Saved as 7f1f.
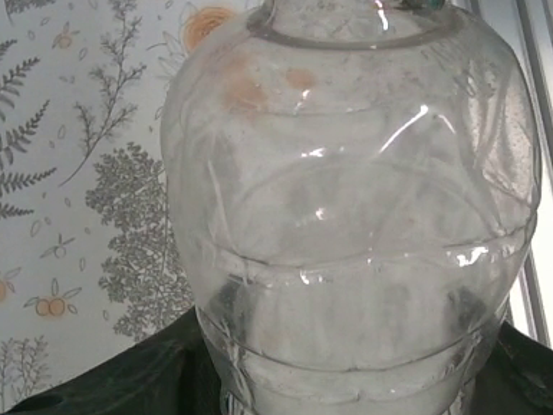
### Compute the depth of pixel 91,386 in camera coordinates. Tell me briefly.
85 mm from the camera.

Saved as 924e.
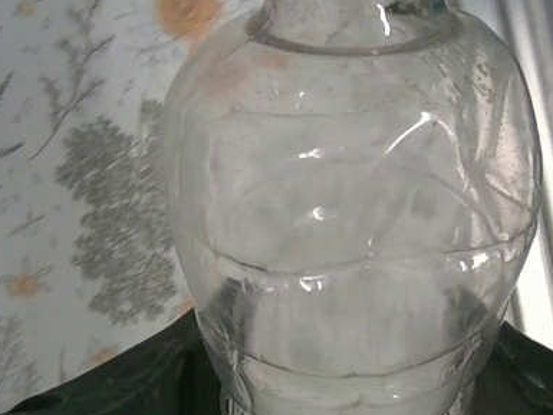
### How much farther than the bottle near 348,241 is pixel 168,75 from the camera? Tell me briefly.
Just about 272 mm.

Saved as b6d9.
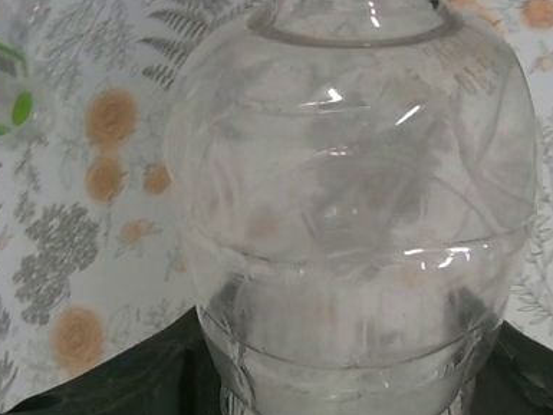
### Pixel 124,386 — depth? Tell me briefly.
It's roughly 85 mm from the lens.

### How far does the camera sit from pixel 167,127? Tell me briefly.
Somewhere near 375 mm.

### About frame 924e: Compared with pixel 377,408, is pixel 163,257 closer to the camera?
no

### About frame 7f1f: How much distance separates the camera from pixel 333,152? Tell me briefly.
Depth: 69 mm.

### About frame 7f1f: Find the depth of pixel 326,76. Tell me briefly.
70 mm, roughly.

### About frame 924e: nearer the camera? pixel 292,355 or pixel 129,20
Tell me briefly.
That's pixel 292,355.

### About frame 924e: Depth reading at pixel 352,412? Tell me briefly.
That's 80 mm.

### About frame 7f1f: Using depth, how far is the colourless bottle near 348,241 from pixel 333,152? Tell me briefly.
~11 mm

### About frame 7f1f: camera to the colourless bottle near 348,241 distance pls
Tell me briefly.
Maybe 71 mm.

